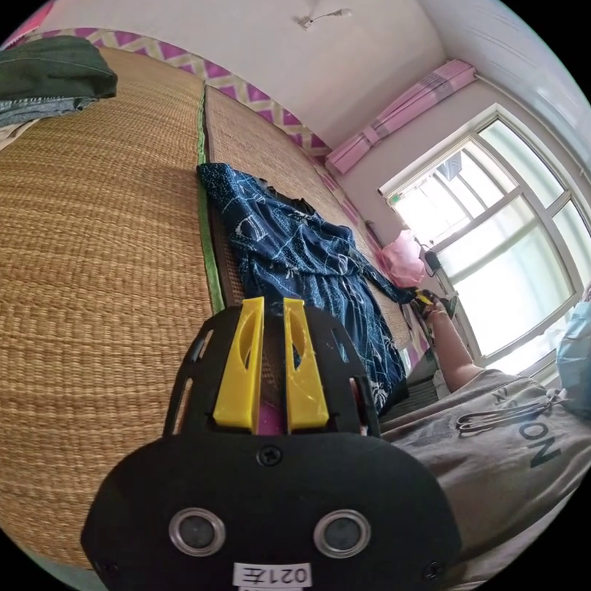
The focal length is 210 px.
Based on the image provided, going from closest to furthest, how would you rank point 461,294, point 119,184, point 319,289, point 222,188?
1. point 119,184
2. point 222,188
3. point 319,289
4. point 461,294

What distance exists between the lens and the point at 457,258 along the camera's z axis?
1834mm

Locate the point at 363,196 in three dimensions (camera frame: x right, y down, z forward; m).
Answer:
(0.856, -1.219, 2.315)

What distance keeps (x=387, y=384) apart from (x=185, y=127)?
3.543 ft

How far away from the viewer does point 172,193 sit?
0.341 meters

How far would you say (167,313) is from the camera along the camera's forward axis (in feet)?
0.791

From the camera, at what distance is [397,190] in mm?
2142

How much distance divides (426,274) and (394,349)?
59.36 inches

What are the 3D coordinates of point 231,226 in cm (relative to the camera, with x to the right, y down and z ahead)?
(-13.0, -14.2, 39.6)

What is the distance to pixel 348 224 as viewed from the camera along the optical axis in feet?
4.431

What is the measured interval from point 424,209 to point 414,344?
1.734 metres

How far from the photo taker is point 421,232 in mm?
2081

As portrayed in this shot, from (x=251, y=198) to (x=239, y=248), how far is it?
0.206 m

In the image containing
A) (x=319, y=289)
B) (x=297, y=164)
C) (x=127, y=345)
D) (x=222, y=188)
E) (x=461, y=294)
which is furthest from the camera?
(x=461, y=294)

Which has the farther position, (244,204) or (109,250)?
(244,204)

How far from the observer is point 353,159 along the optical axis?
90.37 inches

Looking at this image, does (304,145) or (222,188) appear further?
(304,145)

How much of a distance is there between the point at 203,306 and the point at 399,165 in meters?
2.725

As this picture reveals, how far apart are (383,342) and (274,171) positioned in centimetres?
87.7

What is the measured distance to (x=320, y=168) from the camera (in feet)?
7.043

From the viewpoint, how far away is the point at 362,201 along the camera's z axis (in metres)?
2.322

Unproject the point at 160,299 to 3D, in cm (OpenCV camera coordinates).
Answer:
(-18.3, 0.5, 24.1)

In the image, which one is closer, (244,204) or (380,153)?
(244,204)
